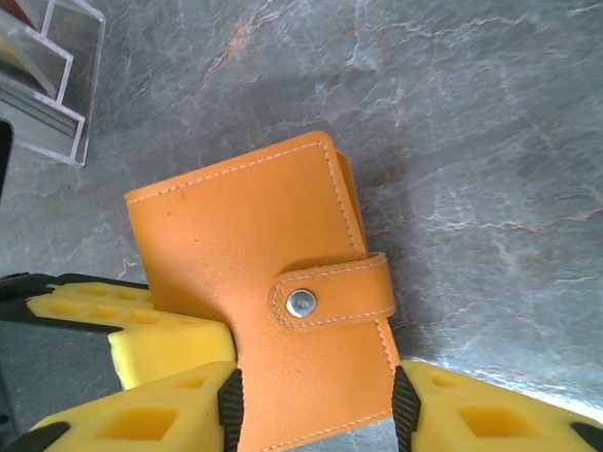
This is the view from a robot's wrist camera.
Out of pixel [62, 417] and the card holder at pixel [255, 282], which one is the farther away?
=> The card holder at pixel [255, 282].
Give me the depth of pixel [401, 237]. (in mm)
=> 160 mm.
Give me the range from the camera to pixel [249, 381]. (in mm)
=> 141 mm.
which is deeper pixel [234, 240] or pixel [417, 285]
=> Pixel [417, 285].
Need to know the nearer one: pixel [35, 17] or pixel [245, 397].
=> Pixel [245, 397].
Pixel [234, 240] to the card holder at pixel [255, 282], how far? (in mm)
=> 15 mm.
Kindly provide the distance between pixel [401, 237] and pixel [35, 17]. (in mm)
=> 221 mm.
